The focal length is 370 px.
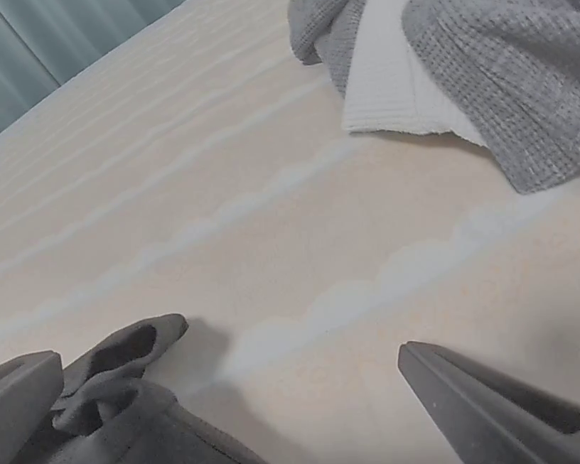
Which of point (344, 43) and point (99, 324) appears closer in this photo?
point (99, 324)

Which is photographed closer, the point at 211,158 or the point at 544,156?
the point at 544,156

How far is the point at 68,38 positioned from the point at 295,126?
128.7cm

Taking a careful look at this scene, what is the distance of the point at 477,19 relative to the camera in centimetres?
9.9

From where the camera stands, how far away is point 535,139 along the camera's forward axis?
109 millimetres

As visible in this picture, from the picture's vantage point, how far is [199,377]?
0.130 metres

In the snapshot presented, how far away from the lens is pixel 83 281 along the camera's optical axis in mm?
197

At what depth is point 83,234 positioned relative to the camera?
233 mm

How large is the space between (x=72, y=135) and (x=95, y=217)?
0.264 meters

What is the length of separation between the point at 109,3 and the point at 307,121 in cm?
121.3

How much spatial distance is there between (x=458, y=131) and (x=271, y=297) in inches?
3.67

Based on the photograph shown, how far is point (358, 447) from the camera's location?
0.097 meters

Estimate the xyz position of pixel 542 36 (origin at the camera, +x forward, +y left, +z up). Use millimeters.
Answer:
(90, -78, 53)

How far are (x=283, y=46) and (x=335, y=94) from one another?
11.8 cm

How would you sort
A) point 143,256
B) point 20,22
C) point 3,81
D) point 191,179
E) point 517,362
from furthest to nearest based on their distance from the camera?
1. point 3,81
2. point 20,22
3. point 191,179
4. point 143,256
5. point 517,362

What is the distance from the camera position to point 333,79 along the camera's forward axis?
202 mm

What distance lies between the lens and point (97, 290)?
18.6 cm

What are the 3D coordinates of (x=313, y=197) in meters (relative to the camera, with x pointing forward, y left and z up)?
(0.164, -0.010, 0.015)

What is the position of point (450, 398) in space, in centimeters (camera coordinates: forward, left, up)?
(7.7, -3.6, -3.7)

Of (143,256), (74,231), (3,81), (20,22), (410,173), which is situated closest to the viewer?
(410,173)

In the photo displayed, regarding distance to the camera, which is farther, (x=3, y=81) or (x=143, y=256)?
(x=3, y=81)

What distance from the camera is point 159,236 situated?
0.193m

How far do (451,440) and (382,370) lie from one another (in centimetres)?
3.4
